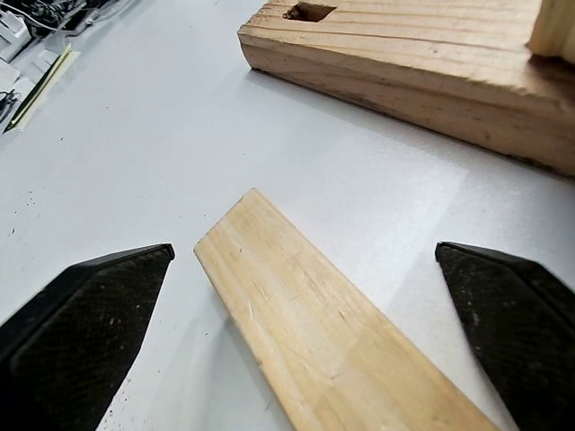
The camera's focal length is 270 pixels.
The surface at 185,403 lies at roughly 10.2 cm from the camera.
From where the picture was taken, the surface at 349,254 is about 10.7 cm away.
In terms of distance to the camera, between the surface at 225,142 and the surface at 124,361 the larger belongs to the surface at 225,142.
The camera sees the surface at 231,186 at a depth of 15.3 cm.
